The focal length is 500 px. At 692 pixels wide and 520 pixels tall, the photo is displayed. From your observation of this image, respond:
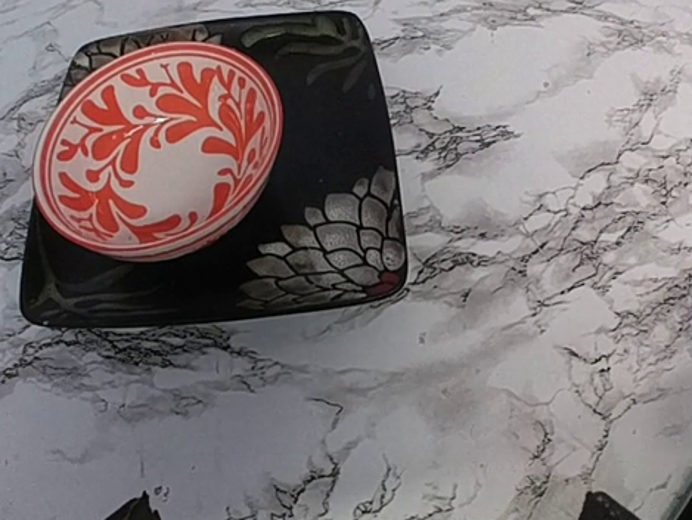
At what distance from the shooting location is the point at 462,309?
242 mm

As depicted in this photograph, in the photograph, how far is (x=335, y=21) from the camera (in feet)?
0.937

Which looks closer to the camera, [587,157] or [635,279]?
[635,279]

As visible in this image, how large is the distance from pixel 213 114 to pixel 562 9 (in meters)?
0.296

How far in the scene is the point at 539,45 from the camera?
0.324 meters

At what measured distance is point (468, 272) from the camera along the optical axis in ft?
0.820

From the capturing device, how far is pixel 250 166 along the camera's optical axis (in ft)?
0.746

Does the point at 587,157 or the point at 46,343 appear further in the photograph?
the point at 587,157

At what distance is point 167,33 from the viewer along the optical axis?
28.2cm

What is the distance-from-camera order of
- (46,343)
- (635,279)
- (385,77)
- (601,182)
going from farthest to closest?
(385,77), (601,182), (635,279), (46,343)

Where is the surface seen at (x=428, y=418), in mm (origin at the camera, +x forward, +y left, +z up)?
(220, -38, -73)

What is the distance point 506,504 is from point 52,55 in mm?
412

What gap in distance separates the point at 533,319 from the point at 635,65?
24.1 centimetres

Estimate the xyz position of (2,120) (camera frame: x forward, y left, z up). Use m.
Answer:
(0.285, 0.243, 0.099)

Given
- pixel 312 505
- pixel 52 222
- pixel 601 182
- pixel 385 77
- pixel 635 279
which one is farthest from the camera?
pixel 385 77

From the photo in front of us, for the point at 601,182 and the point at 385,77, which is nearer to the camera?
the point at 601,182

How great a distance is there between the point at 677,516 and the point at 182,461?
0.825 ft

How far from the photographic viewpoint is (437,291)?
0.245m

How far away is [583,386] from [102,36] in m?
0.390

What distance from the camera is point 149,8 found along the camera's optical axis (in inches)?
12.94

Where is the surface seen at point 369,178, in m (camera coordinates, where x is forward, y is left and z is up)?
(0.249, -0.012, 0.041)

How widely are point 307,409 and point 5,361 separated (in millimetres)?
166

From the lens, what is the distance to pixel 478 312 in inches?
9.49
